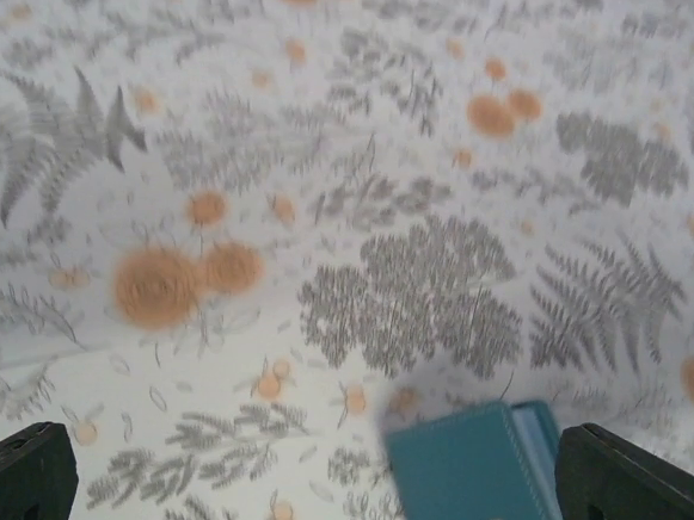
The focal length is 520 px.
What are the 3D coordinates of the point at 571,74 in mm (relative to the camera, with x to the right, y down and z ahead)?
(193, -161, 463)

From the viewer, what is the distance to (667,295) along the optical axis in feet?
1.275

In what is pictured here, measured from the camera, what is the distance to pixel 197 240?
11.11 inches

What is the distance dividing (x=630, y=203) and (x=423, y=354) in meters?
0.232

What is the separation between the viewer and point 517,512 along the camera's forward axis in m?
0.218

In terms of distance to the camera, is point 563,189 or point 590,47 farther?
point 590,47

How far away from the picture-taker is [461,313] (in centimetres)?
32.2

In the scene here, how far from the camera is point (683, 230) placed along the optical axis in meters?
0.425

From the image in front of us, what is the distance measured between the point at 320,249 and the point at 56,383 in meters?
0.156

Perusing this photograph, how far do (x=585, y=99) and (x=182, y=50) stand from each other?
333 millimetres

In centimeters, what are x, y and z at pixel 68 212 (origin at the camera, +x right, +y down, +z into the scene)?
(-14.8, -2.5, 26.3)

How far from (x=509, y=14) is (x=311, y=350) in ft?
1.201

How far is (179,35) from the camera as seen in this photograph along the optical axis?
1.107 ft

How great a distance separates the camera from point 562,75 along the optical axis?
45.8cm

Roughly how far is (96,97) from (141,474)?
0.705 feet

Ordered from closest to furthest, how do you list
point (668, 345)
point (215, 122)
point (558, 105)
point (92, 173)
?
point (92, 173) < point (215, 122) < point (668, 345) < point (558, 105)

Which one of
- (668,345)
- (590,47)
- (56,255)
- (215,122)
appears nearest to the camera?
(56,255)

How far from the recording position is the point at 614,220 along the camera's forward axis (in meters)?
0.404

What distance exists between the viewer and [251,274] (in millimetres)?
285

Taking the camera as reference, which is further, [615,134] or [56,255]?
[615,134]

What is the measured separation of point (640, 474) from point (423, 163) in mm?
305

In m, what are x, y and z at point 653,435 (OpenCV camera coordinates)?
(0.190, 0.110, 0.333)

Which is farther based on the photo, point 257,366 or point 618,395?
point 618,395
